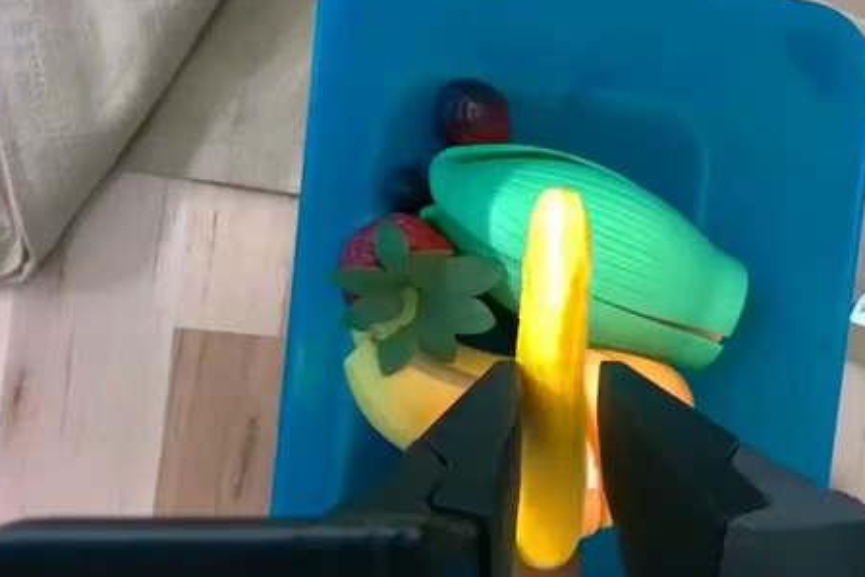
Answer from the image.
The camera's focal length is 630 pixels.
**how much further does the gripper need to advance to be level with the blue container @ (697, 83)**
8.0 centimeters

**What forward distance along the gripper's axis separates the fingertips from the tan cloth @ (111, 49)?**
8.2 centimeters

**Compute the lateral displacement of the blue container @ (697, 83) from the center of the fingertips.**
4.0 centimeters to the right

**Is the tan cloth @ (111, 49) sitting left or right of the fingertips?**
Left

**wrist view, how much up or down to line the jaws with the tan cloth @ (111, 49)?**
5.8 centimeters up

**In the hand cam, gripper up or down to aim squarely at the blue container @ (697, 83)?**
Up

